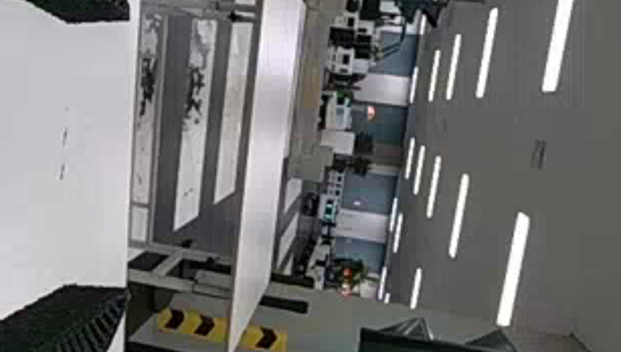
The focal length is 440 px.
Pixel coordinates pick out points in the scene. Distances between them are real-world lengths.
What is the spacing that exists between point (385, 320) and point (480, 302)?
8.908 feet

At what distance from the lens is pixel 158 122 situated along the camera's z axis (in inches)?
81.89

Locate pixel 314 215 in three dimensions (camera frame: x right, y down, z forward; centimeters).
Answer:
(9.0, 103.6, 1179.1)

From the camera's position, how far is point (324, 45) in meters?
7.903

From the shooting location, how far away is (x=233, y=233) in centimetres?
404.7

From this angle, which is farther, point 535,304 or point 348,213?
point 348,213

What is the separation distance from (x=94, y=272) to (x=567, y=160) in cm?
382.3

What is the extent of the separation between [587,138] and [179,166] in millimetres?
2923

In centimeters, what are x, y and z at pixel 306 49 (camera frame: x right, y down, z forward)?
(-7.0, -197.0, 672.6)

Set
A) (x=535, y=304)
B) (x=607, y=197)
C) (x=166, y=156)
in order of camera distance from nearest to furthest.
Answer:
(x=166, y=156) < (x=607, y=197) < (x=535, y=304)

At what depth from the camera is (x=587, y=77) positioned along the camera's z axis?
3393 millimetres

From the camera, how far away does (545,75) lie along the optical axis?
4.106 meters

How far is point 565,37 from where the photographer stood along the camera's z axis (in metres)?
3.858

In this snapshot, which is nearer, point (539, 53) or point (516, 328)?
point (516, 328)

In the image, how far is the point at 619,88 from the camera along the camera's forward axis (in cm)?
295.3

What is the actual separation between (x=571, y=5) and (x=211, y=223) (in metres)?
3.585

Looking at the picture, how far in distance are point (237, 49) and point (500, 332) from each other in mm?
2608

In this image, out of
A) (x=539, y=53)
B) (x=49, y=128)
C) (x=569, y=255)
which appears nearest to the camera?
(x=49, y=128)

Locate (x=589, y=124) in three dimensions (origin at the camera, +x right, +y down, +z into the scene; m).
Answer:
(2.064, -0.387, 3.286)

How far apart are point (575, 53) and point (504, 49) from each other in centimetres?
206.2

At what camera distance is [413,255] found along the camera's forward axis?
32.857 feet

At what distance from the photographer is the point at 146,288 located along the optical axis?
255.4 cm

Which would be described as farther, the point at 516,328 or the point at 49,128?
the point at 516,328
